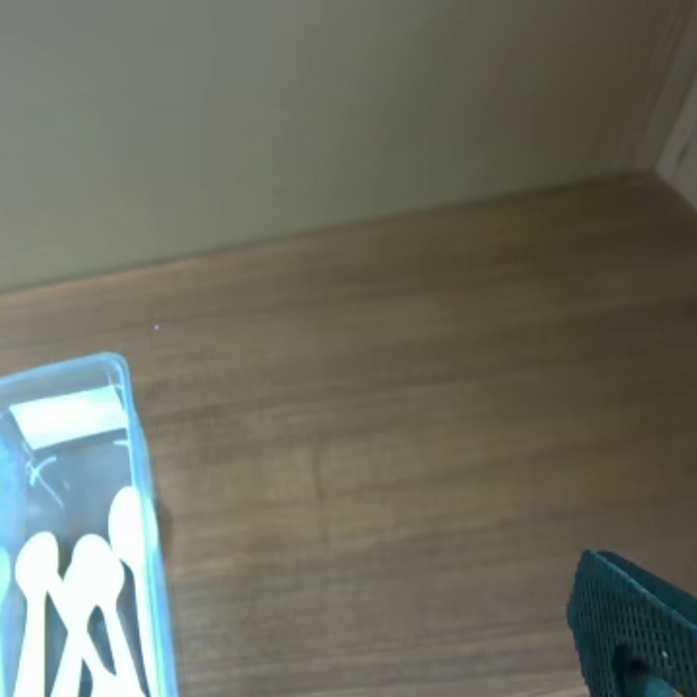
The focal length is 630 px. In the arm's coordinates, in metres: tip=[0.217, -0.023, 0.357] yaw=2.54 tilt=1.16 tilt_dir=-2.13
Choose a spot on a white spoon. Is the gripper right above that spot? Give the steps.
White spoon: at (126, 535)
Where the gripper would land: below the picture
Error right in the picture ~ -0.148 m
Error up in the picture ~ 0.184 m
Picture right, in the arm's axes = (cos(yaw), sin(yaw)) = (cos(2.54), sin(2.54)) = (-0.824, 0.566)
Picture up, in the arm's axes = (-sin(yaw), cos(yaw)) = (-0.566, -0.824)
Move = error right * picture right + error up * picture up = -0.148 * (-0.824, 0.566) + 0.184 * (-0.566, -0.824) = (0.018, -0.235) m
Target = tip + move = (0.217, -0.023) + (0.018, -0.235) = (0.235, -0.258) m
Distance to move = sqrt(0.018**2 + (-0.235)**2) = 0.236 m
Lined up (within 0.02 m)? 0.236 >= 0.02, so no
